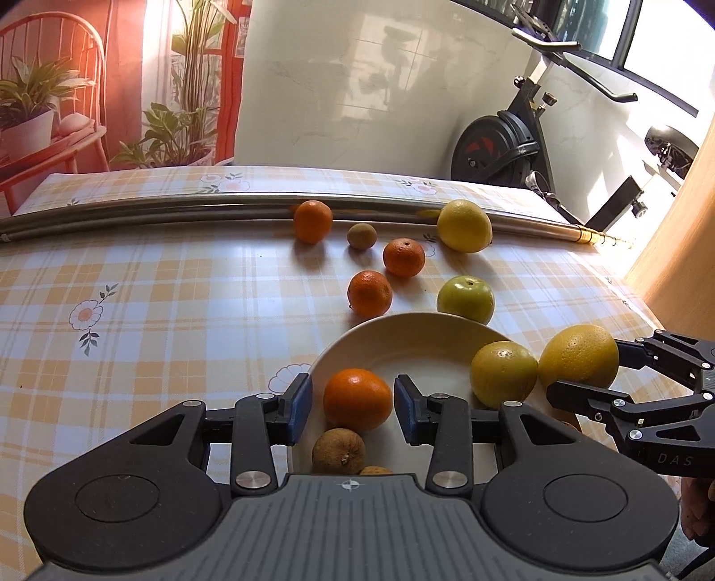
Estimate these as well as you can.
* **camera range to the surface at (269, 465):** 7 cm
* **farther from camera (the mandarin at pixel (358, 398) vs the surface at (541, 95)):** the surface at (541, 95)
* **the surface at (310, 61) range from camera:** 105 cm
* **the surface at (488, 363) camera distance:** 20 cm
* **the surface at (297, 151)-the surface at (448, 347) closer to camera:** the surface at (448, 347)
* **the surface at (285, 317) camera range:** 24 cm
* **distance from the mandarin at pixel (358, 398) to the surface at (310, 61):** 134 cm
